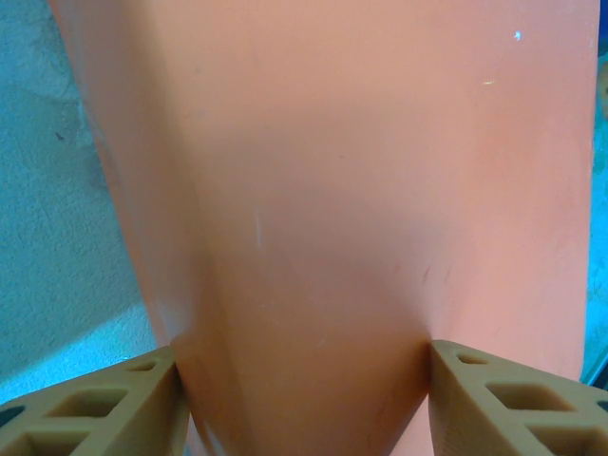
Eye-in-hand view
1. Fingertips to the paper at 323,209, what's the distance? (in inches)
I'd put it at 2 inches.
